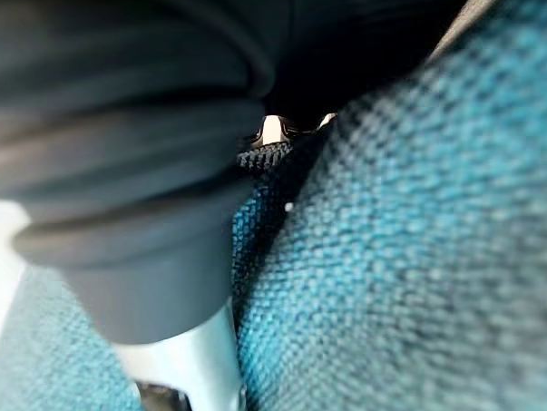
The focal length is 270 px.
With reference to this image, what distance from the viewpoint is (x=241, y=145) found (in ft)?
0.227

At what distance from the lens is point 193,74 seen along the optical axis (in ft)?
0.174

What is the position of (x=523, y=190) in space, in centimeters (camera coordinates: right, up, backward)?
(4.3, 0.2, -4.7)

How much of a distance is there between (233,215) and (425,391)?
2.12 inches

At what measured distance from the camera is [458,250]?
0.053 meters

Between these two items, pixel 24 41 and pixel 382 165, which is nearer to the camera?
pixel 24 41

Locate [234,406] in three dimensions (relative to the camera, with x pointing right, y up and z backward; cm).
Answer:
(-1.2, -6.2, -8.1)

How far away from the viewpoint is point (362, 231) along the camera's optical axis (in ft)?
0.215

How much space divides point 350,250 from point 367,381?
0.029m

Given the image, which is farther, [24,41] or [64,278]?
[64,278]

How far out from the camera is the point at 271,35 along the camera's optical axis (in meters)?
0.059

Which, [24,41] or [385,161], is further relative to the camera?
[385,161]

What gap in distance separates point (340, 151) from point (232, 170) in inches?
1.09

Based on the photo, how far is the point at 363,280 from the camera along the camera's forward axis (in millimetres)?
65

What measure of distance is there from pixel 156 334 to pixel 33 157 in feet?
0.159

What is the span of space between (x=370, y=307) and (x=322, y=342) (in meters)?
0.016

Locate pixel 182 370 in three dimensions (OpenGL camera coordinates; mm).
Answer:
(-25, -46, -73)

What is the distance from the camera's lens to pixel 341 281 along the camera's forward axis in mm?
68

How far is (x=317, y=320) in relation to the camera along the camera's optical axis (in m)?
0.071

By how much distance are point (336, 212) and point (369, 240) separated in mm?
11

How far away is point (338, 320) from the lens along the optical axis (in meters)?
0.067
